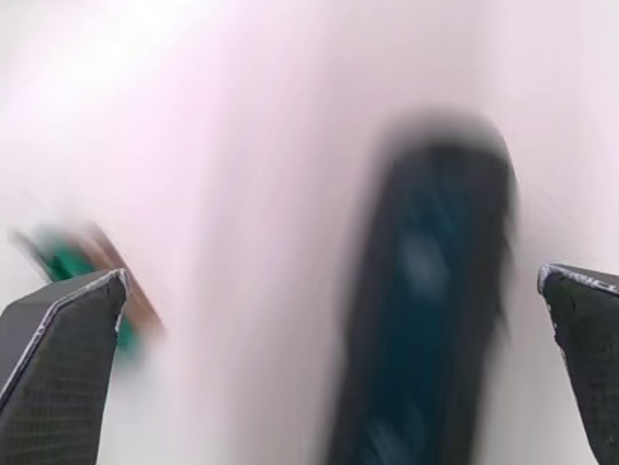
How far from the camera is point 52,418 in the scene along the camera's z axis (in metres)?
0.070

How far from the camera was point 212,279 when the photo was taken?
188 millimetres

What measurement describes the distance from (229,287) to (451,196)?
7.3cm

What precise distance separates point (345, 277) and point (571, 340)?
3.21 inches

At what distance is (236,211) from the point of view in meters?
0.193

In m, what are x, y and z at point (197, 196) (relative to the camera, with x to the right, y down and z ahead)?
(-0.038, -0.012, 0.201)

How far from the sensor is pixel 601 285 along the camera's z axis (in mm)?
86

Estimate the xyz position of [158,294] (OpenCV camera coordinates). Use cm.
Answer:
(-5.0, 2.0, 19.3)

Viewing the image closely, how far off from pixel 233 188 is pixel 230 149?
0.050 feet

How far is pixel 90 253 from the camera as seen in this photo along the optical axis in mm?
204

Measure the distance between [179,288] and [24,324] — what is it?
0.121m

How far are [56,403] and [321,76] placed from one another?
151 mm

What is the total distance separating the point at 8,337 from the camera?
6.9 centimetres

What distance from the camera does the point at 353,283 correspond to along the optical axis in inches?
6.59

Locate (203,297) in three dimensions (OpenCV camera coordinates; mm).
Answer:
(-34, 21, 187)

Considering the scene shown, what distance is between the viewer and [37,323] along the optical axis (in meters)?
0.071

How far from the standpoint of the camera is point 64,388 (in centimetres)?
7.3
